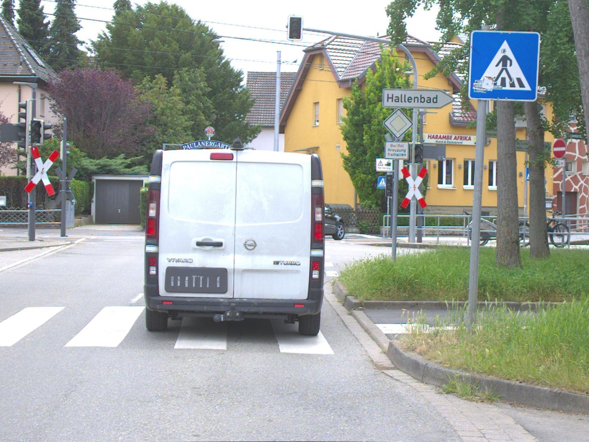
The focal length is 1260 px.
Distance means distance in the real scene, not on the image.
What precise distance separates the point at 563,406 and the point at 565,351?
3.34 ft

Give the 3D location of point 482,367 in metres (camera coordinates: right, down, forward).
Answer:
(1.45, 1.12, 9.77)

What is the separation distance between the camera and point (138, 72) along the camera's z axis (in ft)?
251

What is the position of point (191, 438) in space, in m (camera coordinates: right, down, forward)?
(-0.63, 1.33, 7.78)

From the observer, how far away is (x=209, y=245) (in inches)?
486

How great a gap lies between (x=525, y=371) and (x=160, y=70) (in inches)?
2630

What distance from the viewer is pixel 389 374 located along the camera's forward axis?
10822 mm

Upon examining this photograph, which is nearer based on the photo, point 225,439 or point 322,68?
point 225,439

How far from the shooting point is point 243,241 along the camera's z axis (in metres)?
12.4

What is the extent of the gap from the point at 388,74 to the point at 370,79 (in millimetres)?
1344

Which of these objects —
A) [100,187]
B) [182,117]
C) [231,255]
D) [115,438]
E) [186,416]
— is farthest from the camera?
[182,117]

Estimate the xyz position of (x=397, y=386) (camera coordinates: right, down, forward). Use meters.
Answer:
(0.83, 1.32, 10.12)

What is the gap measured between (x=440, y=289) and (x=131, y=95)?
5202cm

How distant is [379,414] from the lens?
880cm

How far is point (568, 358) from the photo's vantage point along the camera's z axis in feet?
31.9

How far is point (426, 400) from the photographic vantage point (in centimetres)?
949

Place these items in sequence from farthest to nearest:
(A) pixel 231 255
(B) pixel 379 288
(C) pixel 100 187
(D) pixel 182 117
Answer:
(D) pixel 182 117
(C) pixel 100 187
(B) pixel 379 288
(A) pixel 231 255

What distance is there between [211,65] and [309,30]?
3967 cm

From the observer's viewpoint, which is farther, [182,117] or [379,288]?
[182,117]

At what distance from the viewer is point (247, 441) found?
7.63 m

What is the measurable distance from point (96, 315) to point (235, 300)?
317 cm

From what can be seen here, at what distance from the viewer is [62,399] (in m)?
9.06

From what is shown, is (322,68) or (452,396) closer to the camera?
(452,396)
